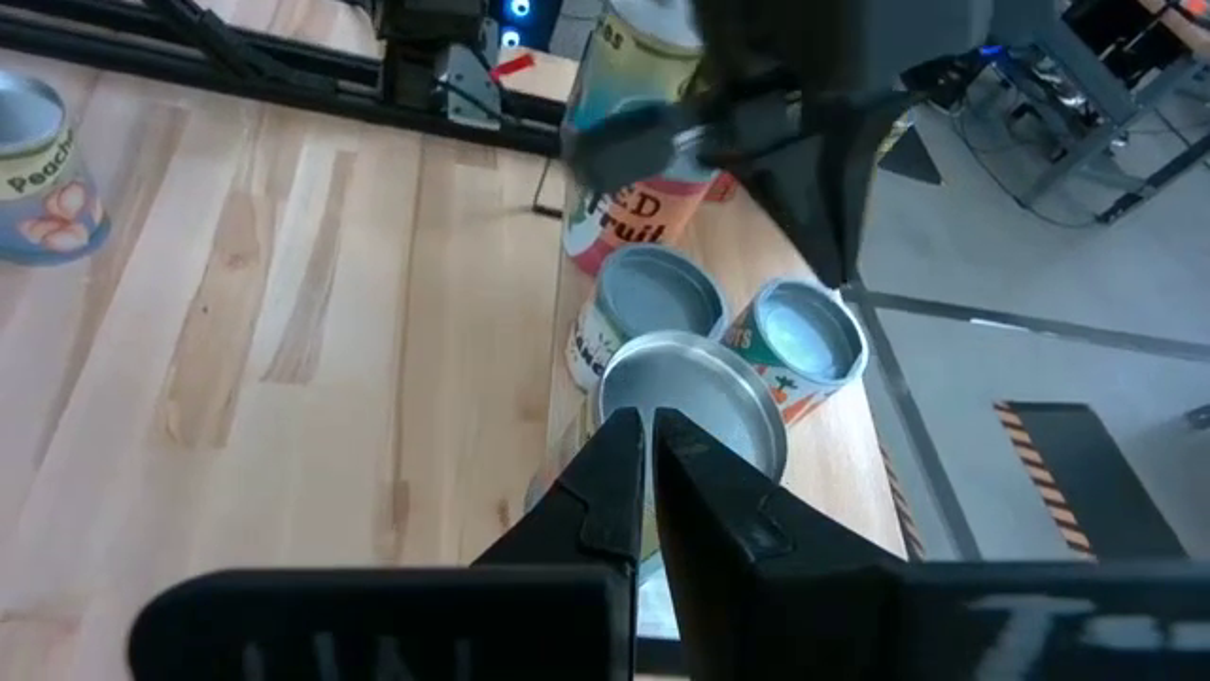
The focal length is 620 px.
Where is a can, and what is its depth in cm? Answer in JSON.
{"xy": [51, 210], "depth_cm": 37.6}
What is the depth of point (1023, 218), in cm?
279.5
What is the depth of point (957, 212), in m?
2.63
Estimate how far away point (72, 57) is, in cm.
49.7
